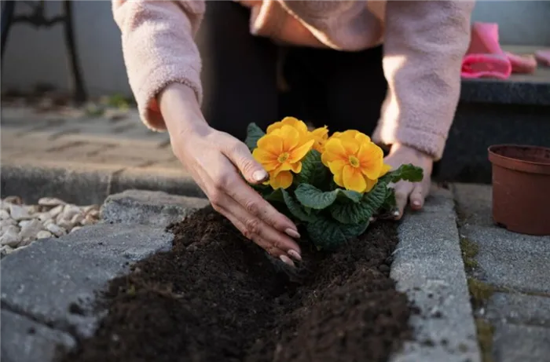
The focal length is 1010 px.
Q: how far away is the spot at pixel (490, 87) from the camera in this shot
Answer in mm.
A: Approximately 1217 mm.
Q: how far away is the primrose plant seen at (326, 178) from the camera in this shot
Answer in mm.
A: Approximately 931 mm.
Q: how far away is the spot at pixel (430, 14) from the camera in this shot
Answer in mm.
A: Approximately 1062 mm.
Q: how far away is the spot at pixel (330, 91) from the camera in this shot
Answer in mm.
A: Approximately 1285 mm.
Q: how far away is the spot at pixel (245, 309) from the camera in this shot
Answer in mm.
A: Approximately 856 mm.
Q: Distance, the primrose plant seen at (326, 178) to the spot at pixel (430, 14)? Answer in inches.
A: Looks like 9.7 in.
